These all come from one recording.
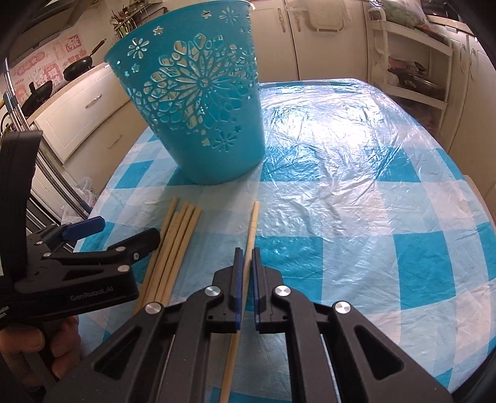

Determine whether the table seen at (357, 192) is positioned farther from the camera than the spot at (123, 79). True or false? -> True
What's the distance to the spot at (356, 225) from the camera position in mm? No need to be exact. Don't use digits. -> One hundred twenty-four millimetres
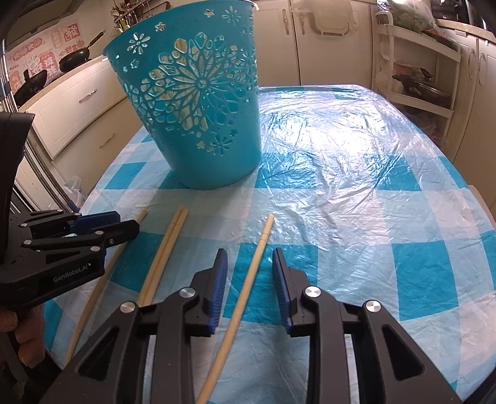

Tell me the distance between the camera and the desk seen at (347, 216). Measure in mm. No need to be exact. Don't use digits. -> One hundred thirty-nine millimetres
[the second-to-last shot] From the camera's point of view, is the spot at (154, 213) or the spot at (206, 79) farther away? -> The spot at (154, 213)
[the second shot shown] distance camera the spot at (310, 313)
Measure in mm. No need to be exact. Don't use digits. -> Sixty-seven millimetres
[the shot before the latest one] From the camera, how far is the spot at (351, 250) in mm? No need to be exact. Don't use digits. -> One hundred fourteen millimetres
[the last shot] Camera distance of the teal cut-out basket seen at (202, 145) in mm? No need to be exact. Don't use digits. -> One hundred fifty-two millimetres
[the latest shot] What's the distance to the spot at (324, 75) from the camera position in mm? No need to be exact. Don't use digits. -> Seven hundred seventy-seven millimetres
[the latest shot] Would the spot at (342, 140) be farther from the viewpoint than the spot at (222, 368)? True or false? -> True
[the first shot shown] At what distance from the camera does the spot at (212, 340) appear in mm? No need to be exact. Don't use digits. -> Ninety-eight millimetres
